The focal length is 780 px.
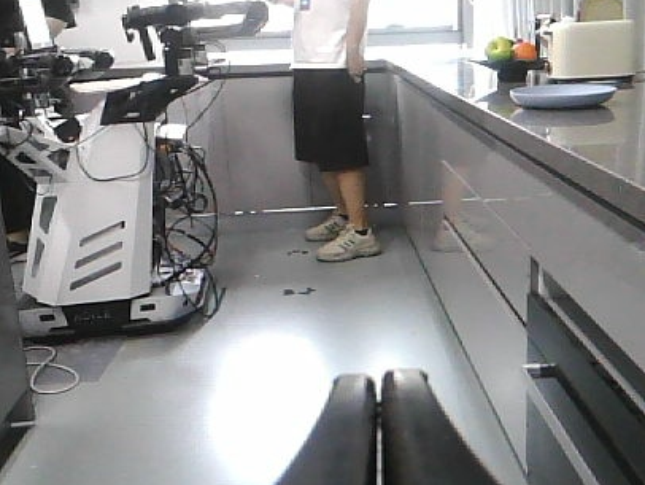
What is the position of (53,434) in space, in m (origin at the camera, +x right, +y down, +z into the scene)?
(-0.670, 0.481, 2.041)

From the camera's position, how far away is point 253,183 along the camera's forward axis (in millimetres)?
3798

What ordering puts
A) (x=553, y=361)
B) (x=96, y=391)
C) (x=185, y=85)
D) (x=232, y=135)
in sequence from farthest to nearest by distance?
(x=232, y=135) → (x=185, y=85) → (x=96, y=391) → (x=553, y=361)

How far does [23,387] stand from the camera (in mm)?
2122

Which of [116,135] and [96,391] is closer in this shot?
[96,391]

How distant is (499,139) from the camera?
62.11 inches

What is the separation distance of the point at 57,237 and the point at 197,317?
52.5 cm

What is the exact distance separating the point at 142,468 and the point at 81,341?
889 mm

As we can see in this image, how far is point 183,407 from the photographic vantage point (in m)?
2.125

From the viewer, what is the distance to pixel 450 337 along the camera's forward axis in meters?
2.430

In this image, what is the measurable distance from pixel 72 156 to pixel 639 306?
6.833ft

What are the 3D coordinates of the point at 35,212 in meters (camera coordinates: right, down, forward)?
(-0.935, -0.100, 2.659)

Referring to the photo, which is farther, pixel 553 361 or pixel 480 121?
pixel 480 121

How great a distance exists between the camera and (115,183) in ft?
8.524

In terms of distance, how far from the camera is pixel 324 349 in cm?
242.3

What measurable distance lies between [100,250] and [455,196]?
1181 millimetres

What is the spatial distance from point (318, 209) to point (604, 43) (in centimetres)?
205.5

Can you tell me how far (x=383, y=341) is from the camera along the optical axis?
2.457 m

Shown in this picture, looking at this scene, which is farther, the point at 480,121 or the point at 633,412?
the point at 480,121

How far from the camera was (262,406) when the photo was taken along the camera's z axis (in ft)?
6.890

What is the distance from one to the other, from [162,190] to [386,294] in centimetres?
87.0

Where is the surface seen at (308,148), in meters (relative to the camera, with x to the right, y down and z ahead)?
(-0.058, -0.410, 3.437)

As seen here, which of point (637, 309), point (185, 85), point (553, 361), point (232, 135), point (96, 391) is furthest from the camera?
point (232, 135)
